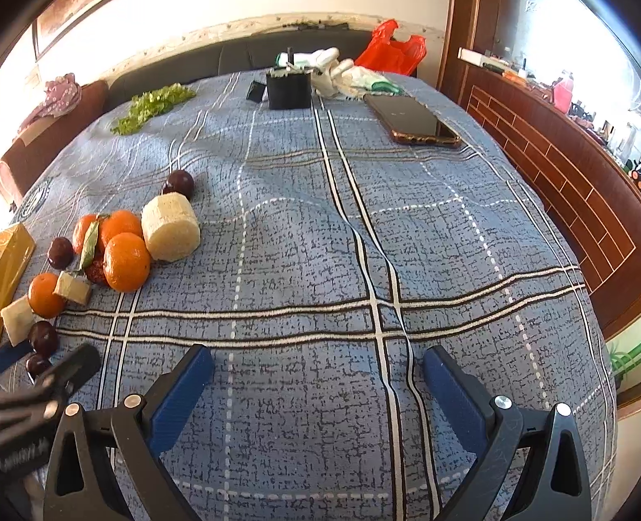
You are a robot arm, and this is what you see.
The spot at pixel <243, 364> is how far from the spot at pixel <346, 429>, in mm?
54 millimetres
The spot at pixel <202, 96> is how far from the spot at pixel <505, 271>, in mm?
524 millimetres
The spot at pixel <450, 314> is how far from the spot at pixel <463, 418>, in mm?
59 millimetres
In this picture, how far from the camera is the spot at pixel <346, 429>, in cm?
8.1 centimetres
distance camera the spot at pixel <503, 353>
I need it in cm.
9.5 centimetres
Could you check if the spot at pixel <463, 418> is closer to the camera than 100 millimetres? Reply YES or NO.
YES
